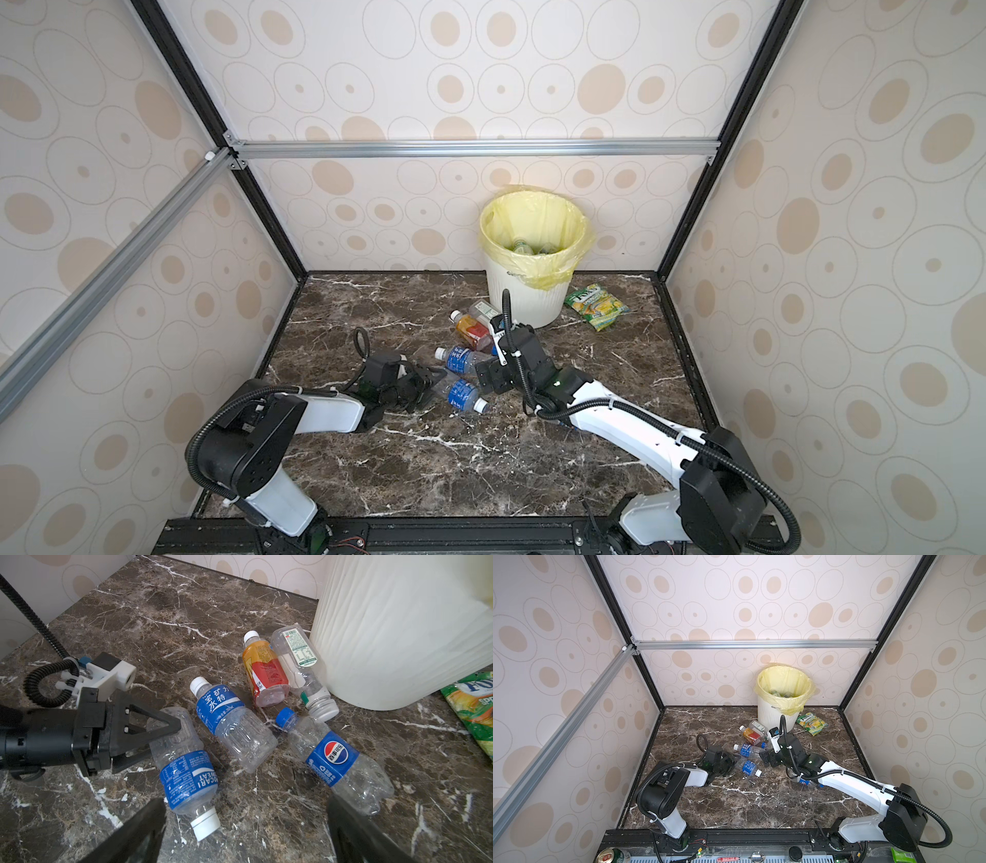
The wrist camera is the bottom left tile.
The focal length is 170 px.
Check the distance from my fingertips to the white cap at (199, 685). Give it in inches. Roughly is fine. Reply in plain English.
The gap is 8 inches.

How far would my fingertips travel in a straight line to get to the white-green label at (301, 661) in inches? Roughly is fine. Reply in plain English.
It's 9 inches.

